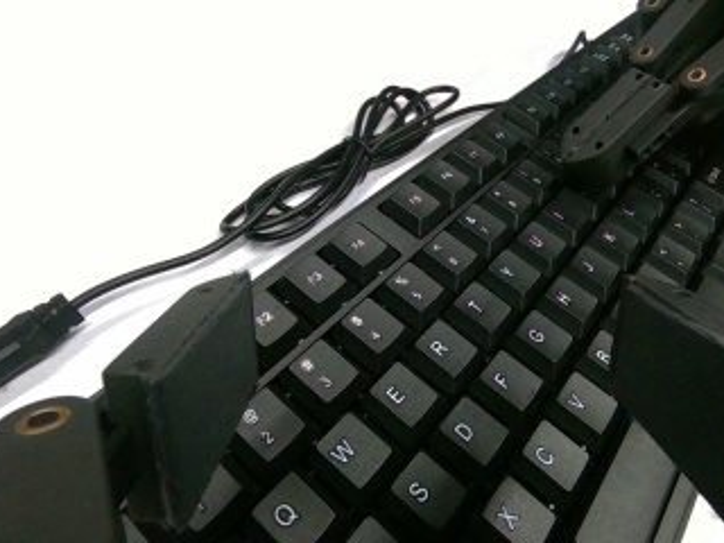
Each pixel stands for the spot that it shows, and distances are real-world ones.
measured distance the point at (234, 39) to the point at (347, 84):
7 centimeters
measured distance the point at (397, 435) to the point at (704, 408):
7 centimeters
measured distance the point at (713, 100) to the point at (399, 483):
16 centimeters
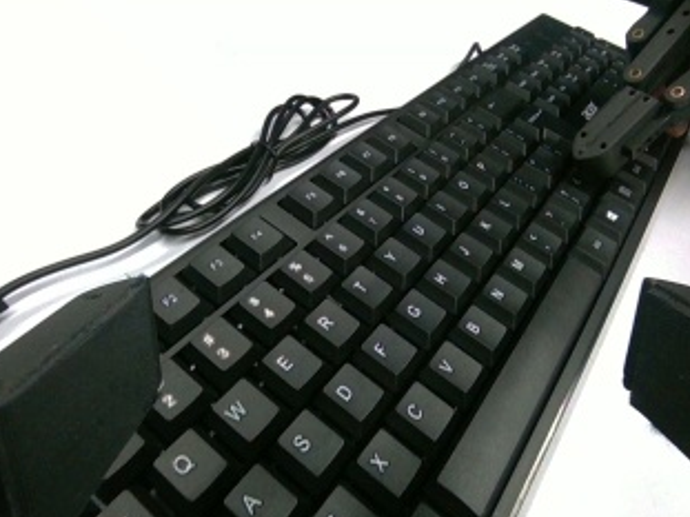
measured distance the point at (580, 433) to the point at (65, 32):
33 centimeters
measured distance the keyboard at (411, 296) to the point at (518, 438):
5 centimeters
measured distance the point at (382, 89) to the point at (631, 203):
15 centimeters
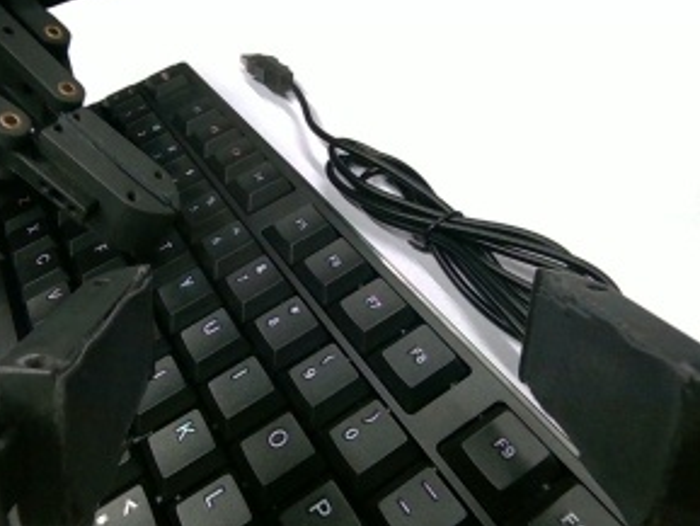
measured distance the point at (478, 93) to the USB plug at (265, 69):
10 centimeters
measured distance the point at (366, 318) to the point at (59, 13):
35 centimeters
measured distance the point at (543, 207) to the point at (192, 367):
13 centimeters
